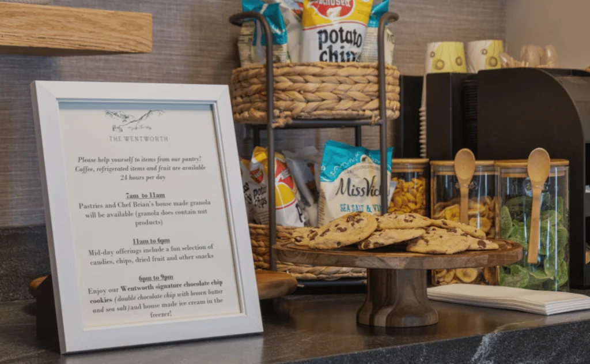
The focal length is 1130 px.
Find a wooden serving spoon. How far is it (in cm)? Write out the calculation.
Pixel: (537, 183)
Edges: (532, 262), (540, 147)
Apparent size = sqrt((540 - 532)**2 + (262 - 147)**2) = 115 px
Real size ~ 15.8 cm
Depth = focal length * real size / apparent size = 1130 * 15.8 / 115 = 155.3 cm
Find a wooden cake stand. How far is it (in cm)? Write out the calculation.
Pixel: (397, 276)
Edges: (279, 259), (521, 257)
Apparent size = sqrt((521 - 279)**2 + (259 - 257)**2) = 242 px
Real size ~ 29.0 cm
Depth = focal length * real size / apparent size = 1130 * 29.0 / 242 = 135.4 cm
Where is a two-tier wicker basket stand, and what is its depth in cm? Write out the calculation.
Pixel: (316, 123)
Edges: (275, 270), (385, 13)
Apparent size = sqrt((385 - 275)**2 + (270 - 13)**2) = 280 px
Real size ~ 39.1 cm
Depth = focal length * real size / apparent size = 1130 * 39.1 / 280 = 157.8 cm
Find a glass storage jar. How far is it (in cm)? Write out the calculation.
Pixel: (548, 225)
Edges: (526, 161), (543, 289)
Apparent size = sqrt((543 - 526)**2 + (289 - 161)**2) = 129 px
Real size ~ 18.0 cm
Depth = focal length * real size / apparent size = 1130 * 18.0 / 129 = 157.7 cm
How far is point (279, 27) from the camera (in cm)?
156.5
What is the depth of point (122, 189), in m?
1.289
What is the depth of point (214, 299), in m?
1.295
